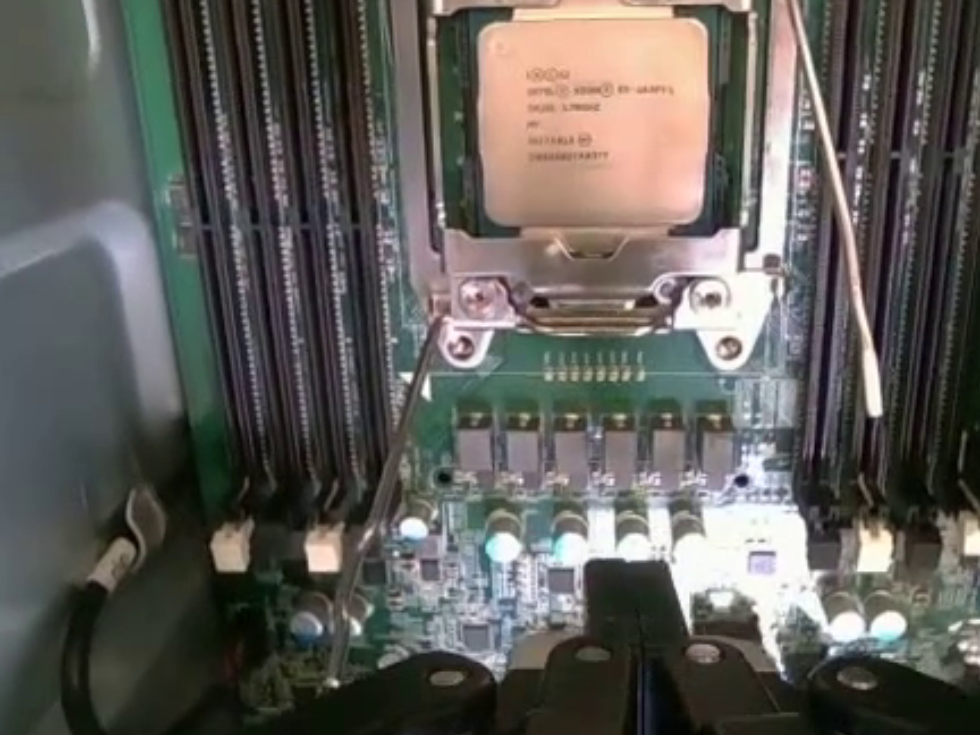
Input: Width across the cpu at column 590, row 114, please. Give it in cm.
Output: 4.3
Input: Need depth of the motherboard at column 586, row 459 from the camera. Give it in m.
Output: 0.191
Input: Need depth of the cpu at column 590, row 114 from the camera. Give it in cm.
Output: 16.6
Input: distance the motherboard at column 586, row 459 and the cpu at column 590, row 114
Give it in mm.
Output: 73
